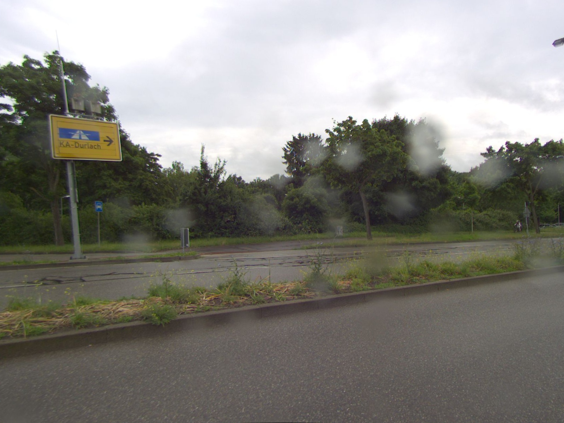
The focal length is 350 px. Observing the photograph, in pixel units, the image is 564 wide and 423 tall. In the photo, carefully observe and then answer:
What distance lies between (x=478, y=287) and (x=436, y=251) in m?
1.30

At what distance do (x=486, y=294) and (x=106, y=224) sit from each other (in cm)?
2576

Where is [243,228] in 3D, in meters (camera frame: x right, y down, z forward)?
(-3.09, 1.33, 27.85)

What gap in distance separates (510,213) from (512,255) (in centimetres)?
4508

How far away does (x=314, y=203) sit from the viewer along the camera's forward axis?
32398 millimetres

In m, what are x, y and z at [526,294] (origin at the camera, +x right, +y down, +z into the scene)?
(4.65, 1.51, 6.54)

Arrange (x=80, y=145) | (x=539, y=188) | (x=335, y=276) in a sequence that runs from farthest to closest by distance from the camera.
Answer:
(x=539, y=188) > (x=80, y=145) > (x=335, y=276)

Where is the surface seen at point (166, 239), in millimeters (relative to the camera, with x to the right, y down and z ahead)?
(-8404, 1988, 25324)

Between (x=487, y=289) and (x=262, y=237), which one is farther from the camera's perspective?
(x=262, y=237)

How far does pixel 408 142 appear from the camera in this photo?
3555 centimetres

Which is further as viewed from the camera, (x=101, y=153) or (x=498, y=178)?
(x=498, y=178)

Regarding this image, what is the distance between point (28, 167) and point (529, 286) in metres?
26.6

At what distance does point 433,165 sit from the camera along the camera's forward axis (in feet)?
119

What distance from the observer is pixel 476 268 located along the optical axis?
810 cm

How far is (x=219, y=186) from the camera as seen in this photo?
92.3ft

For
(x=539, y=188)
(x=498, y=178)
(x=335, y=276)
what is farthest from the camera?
(x=539, y=188)

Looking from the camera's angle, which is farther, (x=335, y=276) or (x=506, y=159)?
(x=506, y=159)

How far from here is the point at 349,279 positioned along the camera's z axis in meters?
6.42

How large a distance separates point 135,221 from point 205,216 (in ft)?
17.1

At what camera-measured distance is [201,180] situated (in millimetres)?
27821

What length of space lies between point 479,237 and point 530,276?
23776 mm

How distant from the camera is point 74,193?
123ft

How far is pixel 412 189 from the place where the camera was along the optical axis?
3410cm
